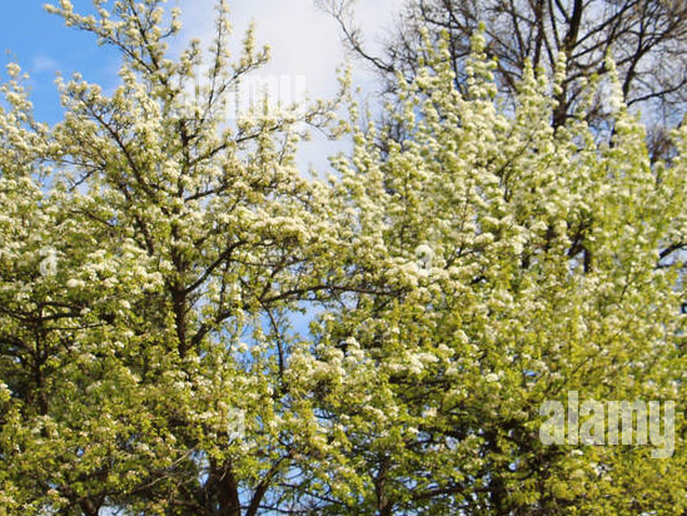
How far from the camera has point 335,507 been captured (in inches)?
742

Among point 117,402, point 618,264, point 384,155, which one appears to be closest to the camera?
point 117,402

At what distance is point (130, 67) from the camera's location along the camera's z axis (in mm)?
17958

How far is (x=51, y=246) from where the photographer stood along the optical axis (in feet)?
57.2

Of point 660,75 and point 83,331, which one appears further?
point 660,75

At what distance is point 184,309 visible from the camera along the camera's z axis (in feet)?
56.4

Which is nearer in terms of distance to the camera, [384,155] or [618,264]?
[618,264]

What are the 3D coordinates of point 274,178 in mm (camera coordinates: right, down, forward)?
(-1015, -1170, 17803)

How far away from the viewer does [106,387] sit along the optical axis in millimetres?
16437

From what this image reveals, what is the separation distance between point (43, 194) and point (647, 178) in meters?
9.48

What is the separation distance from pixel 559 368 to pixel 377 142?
623 centimetres

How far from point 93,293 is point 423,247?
4.75 m

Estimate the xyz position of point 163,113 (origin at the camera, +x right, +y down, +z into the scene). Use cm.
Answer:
(-268, -214, 1780)

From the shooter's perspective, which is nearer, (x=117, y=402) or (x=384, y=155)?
(x=117, y=402)

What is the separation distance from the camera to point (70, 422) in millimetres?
16667

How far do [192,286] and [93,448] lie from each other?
2.85 meters

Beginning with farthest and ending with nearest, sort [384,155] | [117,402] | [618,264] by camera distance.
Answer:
1. [384,155]
2. [618,264]
3. [117,402]

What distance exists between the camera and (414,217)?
61.9 ft

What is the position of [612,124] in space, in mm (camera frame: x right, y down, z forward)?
(5331, -2673, 24562)

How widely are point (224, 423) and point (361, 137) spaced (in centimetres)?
694

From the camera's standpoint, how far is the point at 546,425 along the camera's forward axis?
16949 millimetres

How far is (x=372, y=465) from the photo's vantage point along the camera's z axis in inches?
730

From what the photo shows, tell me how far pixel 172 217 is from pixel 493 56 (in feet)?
33.0
